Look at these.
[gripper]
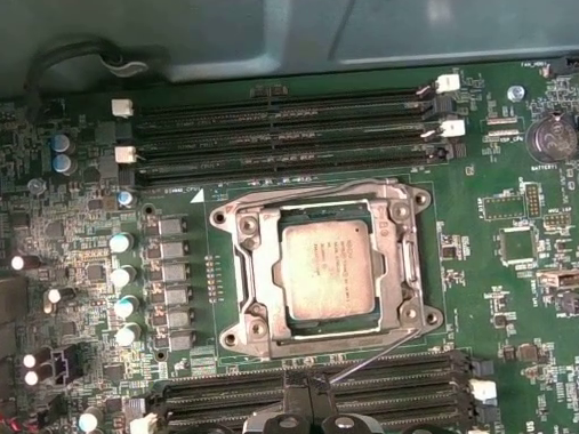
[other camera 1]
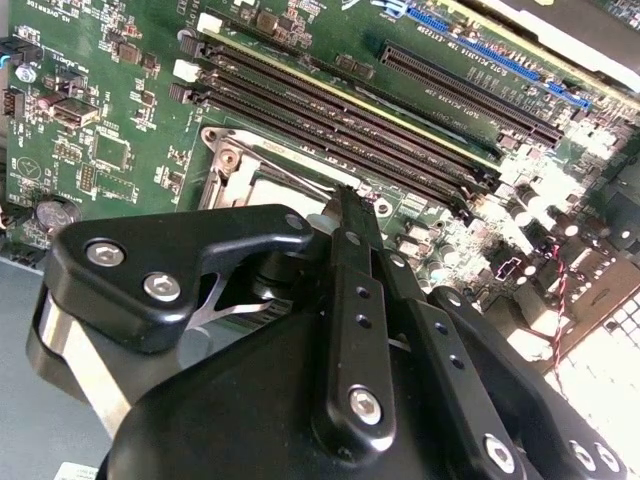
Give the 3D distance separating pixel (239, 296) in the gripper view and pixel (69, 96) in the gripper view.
12.1 centimetres.

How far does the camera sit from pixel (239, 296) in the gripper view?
20.2 centimetres.

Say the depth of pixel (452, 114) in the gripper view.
20.5 centimetres.

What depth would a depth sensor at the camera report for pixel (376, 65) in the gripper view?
21.1 centimetres.

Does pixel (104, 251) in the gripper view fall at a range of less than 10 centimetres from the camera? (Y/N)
N.

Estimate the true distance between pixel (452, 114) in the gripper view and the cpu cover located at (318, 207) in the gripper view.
7.4 centimetres.

